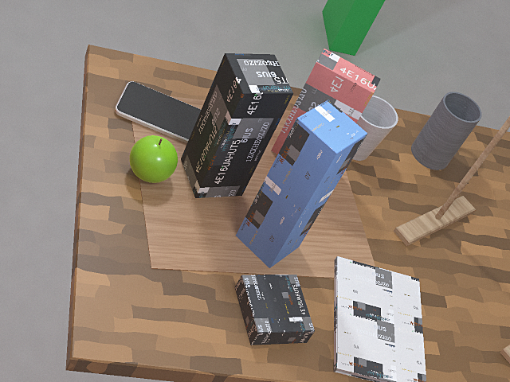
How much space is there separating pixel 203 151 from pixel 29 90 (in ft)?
4.652

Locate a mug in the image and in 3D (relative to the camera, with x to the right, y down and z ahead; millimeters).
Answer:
(445, 130), at (291, -92, 1459)

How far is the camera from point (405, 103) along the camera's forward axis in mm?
3091

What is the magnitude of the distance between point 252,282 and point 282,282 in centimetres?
4.2

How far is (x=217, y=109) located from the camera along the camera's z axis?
1225mm

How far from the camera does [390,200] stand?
1.435 metres

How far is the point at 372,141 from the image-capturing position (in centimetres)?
142.9

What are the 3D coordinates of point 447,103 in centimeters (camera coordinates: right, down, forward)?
(30.0, -13.6, 149.3)

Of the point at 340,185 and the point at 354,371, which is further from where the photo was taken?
the point at 340,185

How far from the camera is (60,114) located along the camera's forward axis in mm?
2545

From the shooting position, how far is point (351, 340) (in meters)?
1.221

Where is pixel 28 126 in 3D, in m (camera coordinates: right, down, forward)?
(-0.587, -0.166, 2.478)

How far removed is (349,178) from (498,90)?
2.037 metres

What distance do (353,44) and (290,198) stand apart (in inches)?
79.43

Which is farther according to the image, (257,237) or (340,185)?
(340,185)

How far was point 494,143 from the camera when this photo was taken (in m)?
1.306

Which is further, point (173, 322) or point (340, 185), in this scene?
point (340, 185)

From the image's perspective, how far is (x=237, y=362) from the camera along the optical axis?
1.154m
